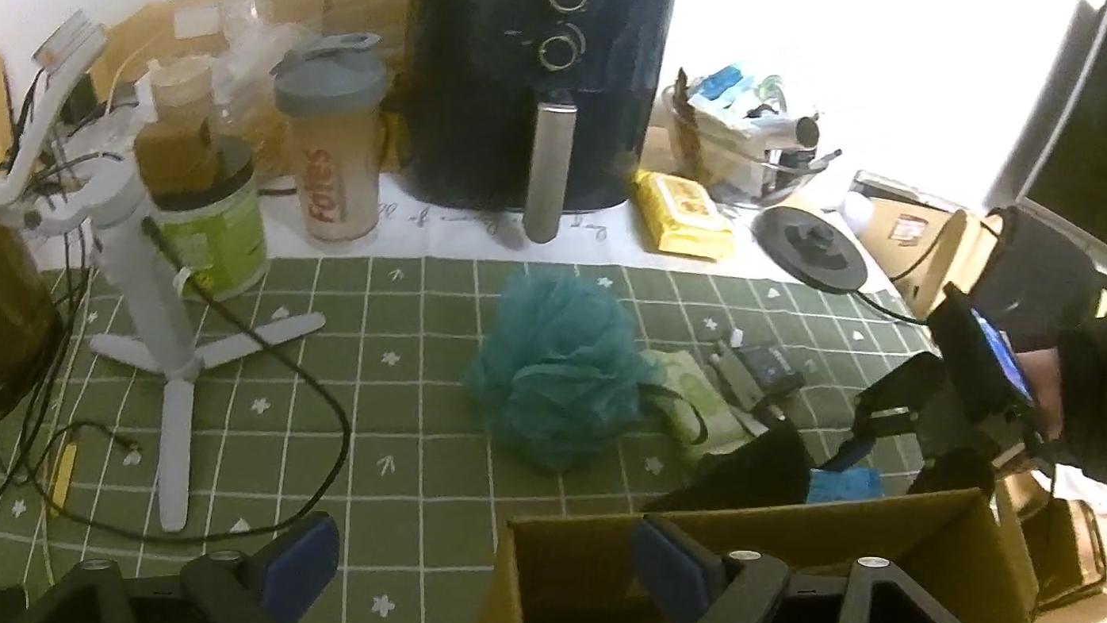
Determine whether the pouf is wider than 6.2cm.
yes
From the camera's point of view, is the shaker bottle or the white tripod farther away? Reply in plain English.
Ranking the white tripod and the shaker bottle by depth, the farther comes out as the shaker bottle.
Need depth of the yellow pack from the camera. Reply in plain English.
The yellow pack sits 56.1cm from the camera.
Work out how far the yellow pack at (683, 217) is from the air fryer at (540, 74). Reply in plain English.
The segment joining the yellow pack and the air fryer has a length of 21.0cm.
